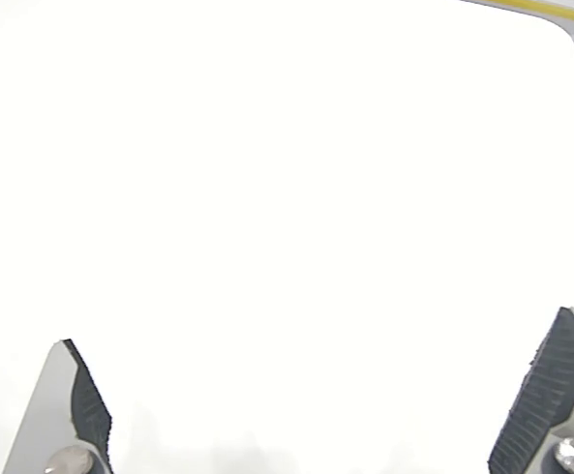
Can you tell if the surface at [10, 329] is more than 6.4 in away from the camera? yes
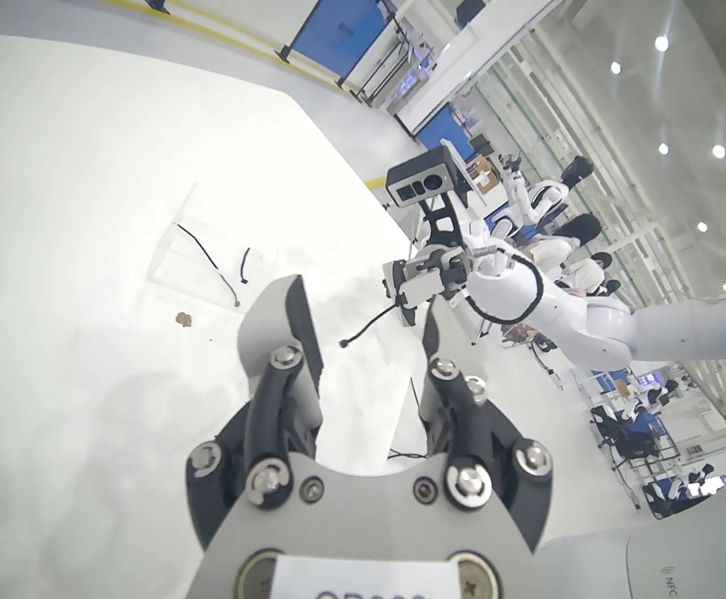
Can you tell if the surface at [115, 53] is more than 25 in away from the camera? no
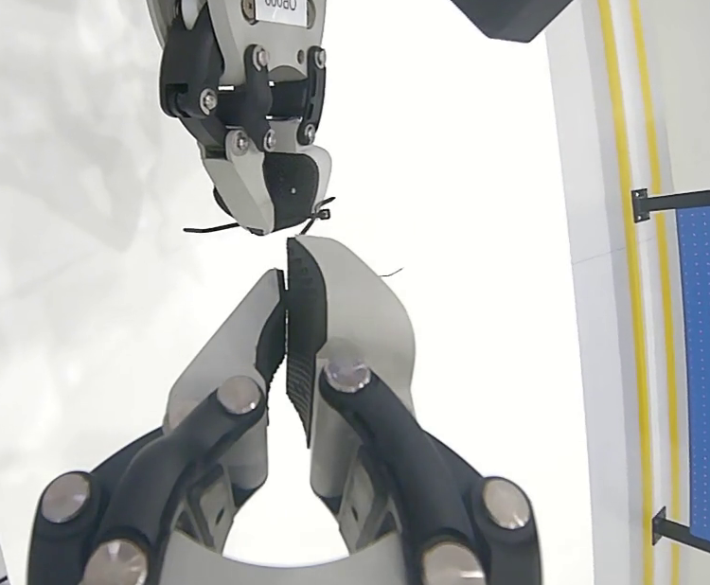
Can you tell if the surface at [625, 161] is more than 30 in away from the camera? yes
